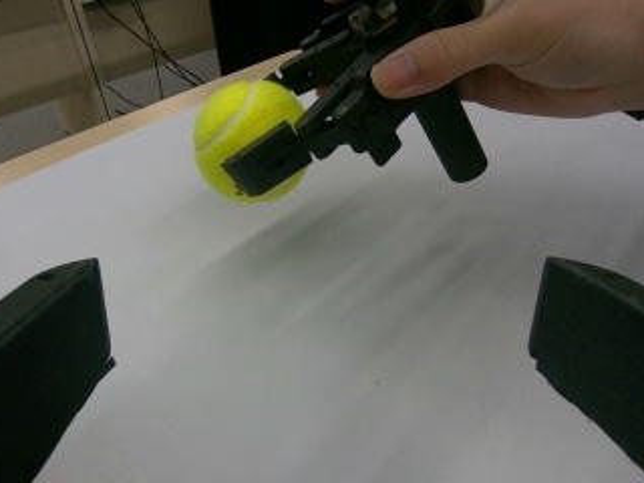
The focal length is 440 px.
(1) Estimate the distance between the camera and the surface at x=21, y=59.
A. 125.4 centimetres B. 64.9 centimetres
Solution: A
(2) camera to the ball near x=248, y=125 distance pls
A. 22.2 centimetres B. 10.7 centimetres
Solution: A
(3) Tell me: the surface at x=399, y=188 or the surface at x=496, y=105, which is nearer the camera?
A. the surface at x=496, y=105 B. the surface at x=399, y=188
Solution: A
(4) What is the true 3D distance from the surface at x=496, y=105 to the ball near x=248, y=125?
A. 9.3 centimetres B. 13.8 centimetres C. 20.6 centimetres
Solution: B
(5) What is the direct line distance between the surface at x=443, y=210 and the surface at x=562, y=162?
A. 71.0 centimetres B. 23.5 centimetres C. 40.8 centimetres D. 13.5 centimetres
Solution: D
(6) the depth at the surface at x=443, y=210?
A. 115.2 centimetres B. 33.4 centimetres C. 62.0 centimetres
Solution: B
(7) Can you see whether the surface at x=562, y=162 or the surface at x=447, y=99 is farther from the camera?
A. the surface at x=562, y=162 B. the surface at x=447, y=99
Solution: A
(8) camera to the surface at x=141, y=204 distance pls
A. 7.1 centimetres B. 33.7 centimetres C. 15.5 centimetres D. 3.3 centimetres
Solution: B
